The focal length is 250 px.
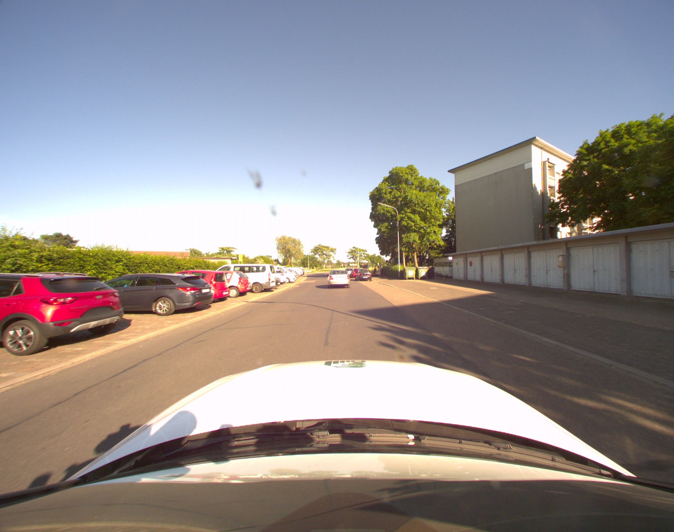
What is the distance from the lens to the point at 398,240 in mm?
29614

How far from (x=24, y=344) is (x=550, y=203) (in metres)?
42.7

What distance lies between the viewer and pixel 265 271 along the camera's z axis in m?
17.3

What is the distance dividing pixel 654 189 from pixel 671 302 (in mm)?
14447

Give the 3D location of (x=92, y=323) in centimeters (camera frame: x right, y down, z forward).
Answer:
(-529, 123, 536)

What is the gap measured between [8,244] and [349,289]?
1525cm

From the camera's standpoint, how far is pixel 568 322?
257 inches

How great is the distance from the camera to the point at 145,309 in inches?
341

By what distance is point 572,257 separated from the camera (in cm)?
1356

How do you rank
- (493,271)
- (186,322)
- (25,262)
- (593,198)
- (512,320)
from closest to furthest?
(512,320), (186,322), (25,262), (493,271), (593,198)

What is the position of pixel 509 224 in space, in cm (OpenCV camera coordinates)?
(2189, -524, 3298)

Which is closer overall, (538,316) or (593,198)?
(538,316)

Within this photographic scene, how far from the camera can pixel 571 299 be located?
426 inches

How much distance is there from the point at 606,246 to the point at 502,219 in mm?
24226

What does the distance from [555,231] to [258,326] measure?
40.3 m

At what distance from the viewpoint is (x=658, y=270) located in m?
9.84

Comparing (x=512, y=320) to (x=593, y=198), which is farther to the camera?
(x=593, y=198)

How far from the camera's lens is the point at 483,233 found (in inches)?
1414

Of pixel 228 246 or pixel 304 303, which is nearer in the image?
pixel 304 303

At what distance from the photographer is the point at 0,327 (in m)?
4.79

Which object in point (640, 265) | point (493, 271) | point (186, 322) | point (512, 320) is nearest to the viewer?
point (512, 320)

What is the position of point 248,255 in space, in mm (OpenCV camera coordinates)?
(-18530, -1759, 49979)

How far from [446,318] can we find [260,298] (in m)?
9.94
